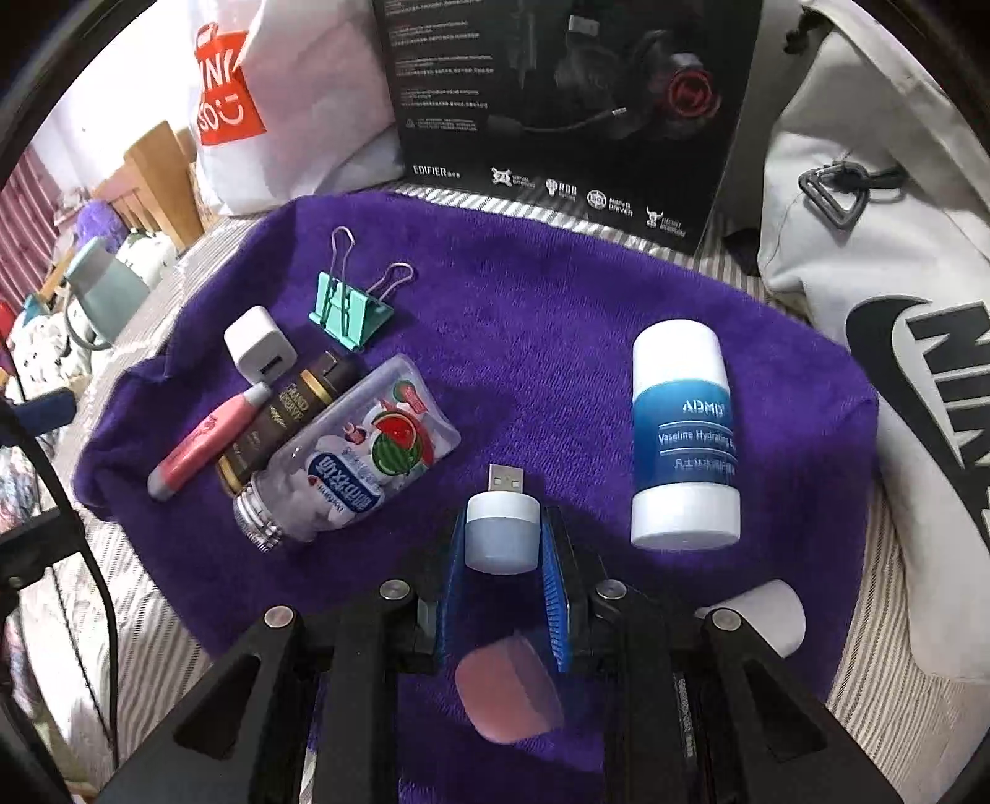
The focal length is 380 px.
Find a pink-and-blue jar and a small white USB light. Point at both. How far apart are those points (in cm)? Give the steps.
Pink-and-blue jar: at (509, 691), depth ≈ 8.7 cm
Small white USB light: at (500, 535), depth ≈ 10.4 cm
Difference across the image ≈ 4.3 cm
Depth difference = 10.4 − 8.7 = 1.7 cm
Distance = √(difference across the image² + depth difference²) = √(4.3² + 1.7²) = 4.6 cm
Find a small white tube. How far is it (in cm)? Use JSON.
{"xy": [781, 617], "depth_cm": 8.0}
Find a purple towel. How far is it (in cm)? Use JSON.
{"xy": [545, 322], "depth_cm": 16.2}
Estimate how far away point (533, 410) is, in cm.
14.5
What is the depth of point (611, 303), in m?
0.153
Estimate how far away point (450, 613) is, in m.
0.078
